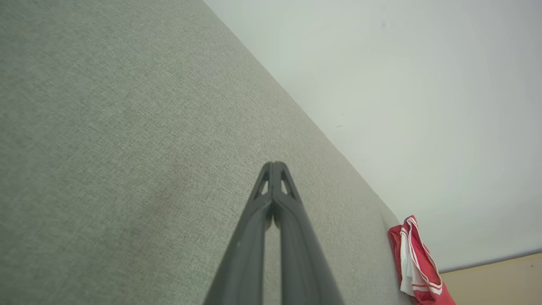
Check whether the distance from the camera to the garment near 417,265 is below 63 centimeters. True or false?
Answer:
true
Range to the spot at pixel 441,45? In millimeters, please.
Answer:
about 490 millimeters
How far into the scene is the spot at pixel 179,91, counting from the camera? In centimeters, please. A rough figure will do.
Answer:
about 20 centimeters
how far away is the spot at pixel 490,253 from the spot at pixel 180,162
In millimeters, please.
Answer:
about 1604 millimeters
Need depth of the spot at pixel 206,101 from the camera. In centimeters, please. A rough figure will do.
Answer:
about 21 centimeters
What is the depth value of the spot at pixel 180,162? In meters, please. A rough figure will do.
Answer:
about 0.16 meters
